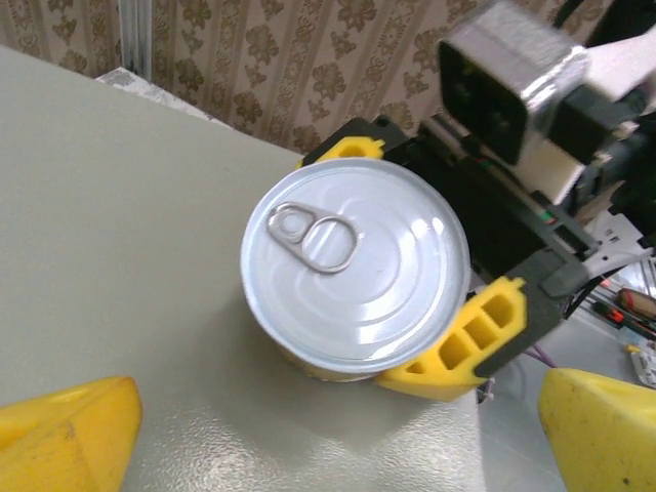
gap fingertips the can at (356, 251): 1.8 inches
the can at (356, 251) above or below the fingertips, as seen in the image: above
